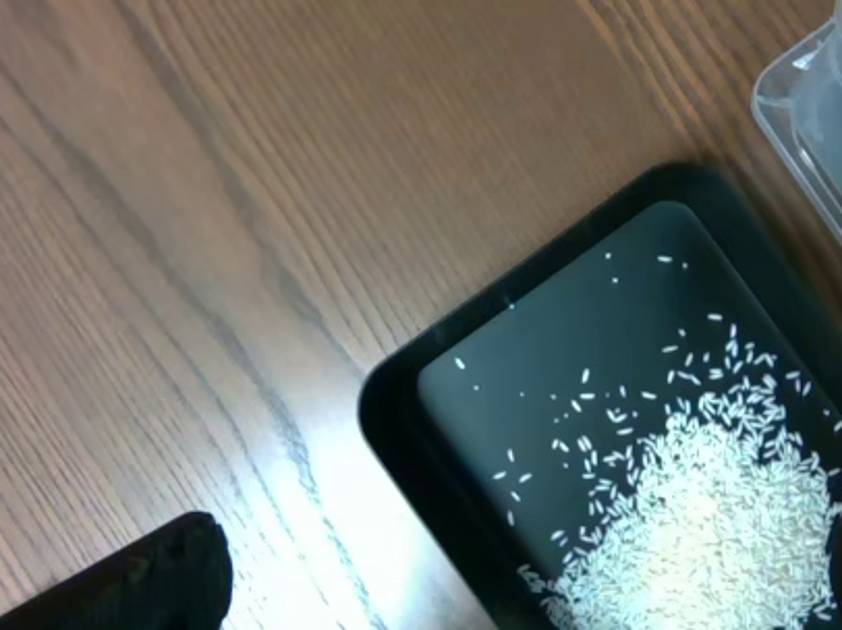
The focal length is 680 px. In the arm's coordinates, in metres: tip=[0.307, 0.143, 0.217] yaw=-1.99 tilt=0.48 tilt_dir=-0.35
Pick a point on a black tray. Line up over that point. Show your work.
Black tray: pixel (469, 396)
Going straight down, the gripper lands at: (536, 391)
Offset right in the picture ~ -0.031 m
Offset up in the picture ~ -0.003 m
Picture right, in the arm's axes = (cos(yaw), sin(yaw)) = (cos(-1.99), sin(-1.99)) = (-0.407, -0.913)
Picture up, in the arm's axes = (-sin(yaw), cos(yaw)) = (0.913, -0.407)
Move = offset right * picture right + offset up * picture up = -0.031 * (-0.407, -0.913) + (-0.003) * (0.913, -0.407) = (0.010, 0.030) m
Target = tip + move = (0.307, 0.143) + (0.010, 0.030) = (0.317, 0.173) m
Distance to move = sqrt(0.010**2 + 0.030**2) = 0.032 m
Already lined up (within 0.02 m)? 0.032 >= 0.02, so no
